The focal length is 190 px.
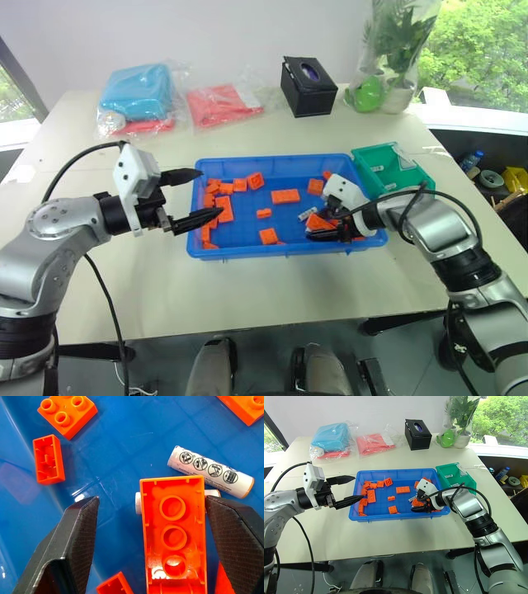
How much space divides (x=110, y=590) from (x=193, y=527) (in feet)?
0.18

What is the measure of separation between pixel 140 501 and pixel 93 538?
0.101 feet

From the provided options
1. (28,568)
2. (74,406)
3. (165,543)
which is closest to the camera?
(28,568)

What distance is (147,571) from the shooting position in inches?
3.85

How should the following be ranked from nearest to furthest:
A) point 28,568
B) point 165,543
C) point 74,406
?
point 28,568, point 165,543, point 74,406

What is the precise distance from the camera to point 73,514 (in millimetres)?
76

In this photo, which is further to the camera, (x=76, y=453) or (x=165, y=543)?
(x=76, y=453)

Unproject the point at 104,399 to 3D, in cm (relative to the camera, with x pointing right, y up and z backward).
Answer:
(-2.1, 7.4, -14.4)

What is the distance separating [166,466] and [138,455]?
0.02 m

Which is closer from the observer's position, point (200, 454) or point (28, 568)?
point (28, 568)

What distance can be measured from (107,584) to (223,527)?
64 mm

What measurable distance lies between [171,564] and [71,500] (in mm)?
76

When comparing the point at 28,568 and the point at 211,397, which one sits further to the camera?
the point at 211,397

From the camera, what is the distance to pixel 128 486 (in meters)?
0.13

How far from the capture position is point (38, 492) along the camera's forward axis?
13.0 cm

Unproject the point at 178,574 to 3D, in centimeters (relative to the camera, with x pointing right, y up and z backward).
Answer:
(2.3, -3.9, -9.5)

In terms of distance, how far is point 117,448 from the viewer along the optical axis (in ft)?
0.45

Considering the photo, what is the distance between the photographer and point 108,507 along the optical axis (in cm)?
12.8

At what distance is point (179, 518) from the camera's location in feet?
0.31

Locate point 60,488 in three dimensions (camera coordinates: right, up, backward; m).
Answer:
(-0.051, 0.004, -0.132)

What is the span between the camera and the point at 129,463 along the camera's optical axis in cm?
13.4

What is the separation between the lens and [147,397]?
142mm

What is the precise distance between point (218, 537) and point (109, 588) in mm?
60
